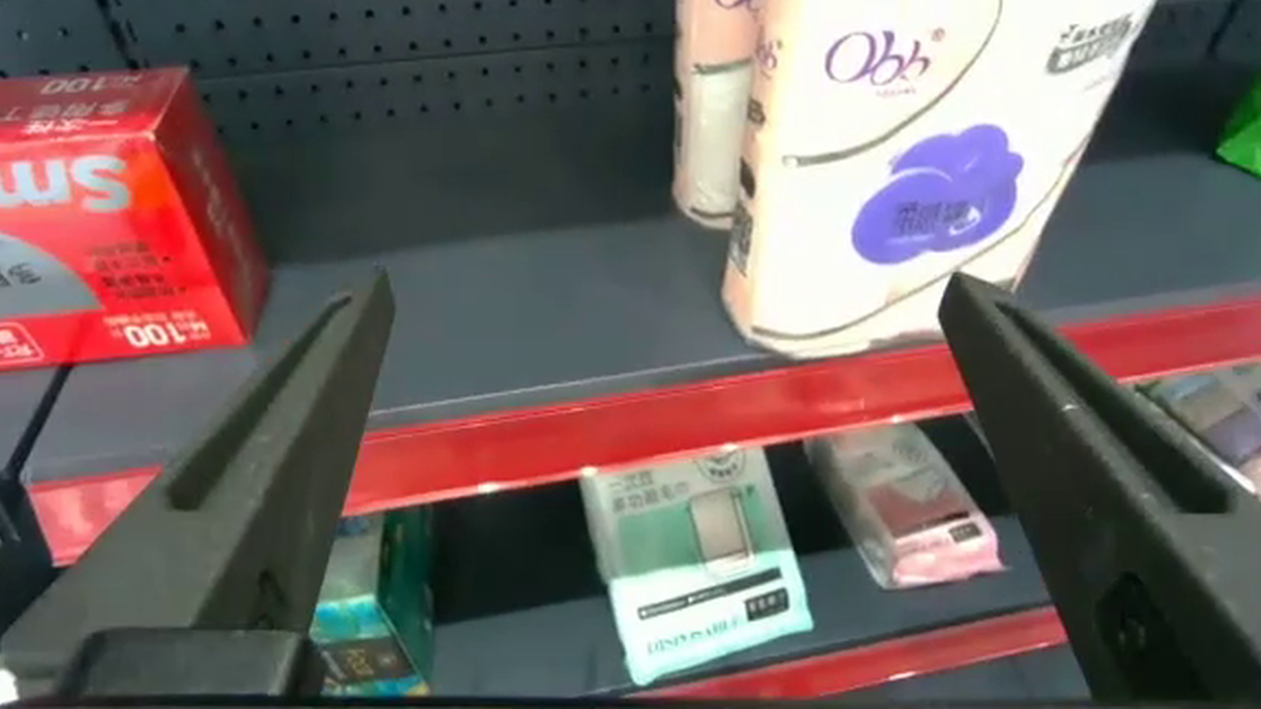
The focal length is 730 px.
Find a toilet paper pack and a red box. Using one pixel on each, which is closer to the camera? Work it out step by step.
Toilet paper pack: pixel (698, 565), depth ≈ 64.1 cm
Red box: pixel (88, 257), depth ≈ 32.4 cm
Depths: 32.4 < 64.1
Answer: red box
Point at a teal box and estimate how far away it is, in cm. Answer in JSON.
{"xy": [371, 622], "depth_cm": 50.5}
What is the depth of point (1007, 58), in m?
0.28
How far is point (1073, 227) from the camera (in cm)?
43.1
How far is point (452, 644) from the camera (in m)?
0.65
